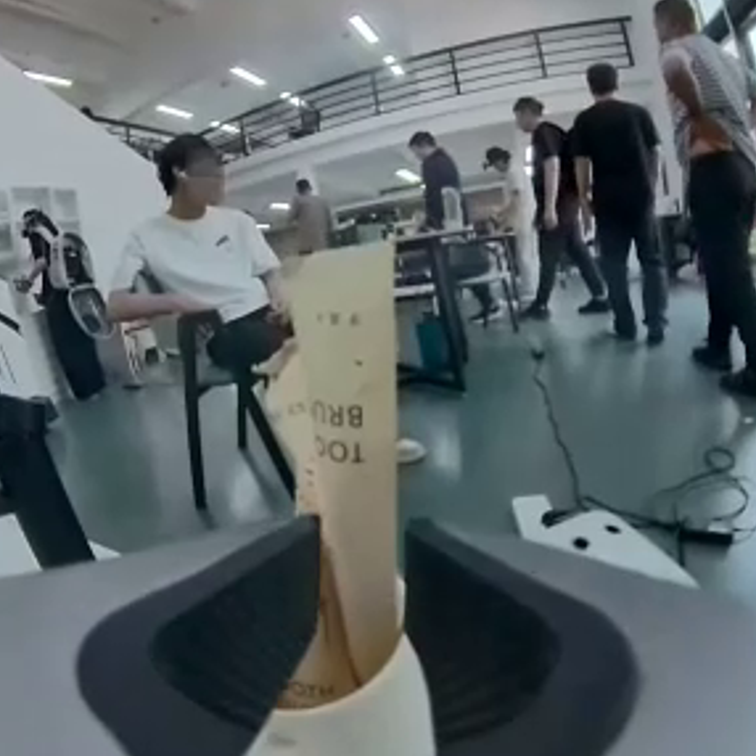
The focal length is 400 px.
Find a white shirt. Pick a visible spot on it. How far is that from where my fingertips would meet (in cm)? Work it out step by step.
Where the fingertips would meet: at (348, 508), depth ≈ 10.7 cm
White shirt: at (212, 260), depth ≈ 128.4 cm
Ahead = object depth − fingertip depth = 128.4 − 10.7 = 117.7 cm
Right of the fingertips ≈ -53.5 cm
Down from the fingertips ≈ -26.1 cm
Distance = √(ahead² + right² + down²) = √(117.7² + (-53.5)² + (-26.1)²) = 131.9 cm
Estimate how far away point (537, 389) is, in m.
1.747
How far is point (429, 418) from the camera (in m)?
1.635
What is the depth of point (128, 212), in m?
4.112
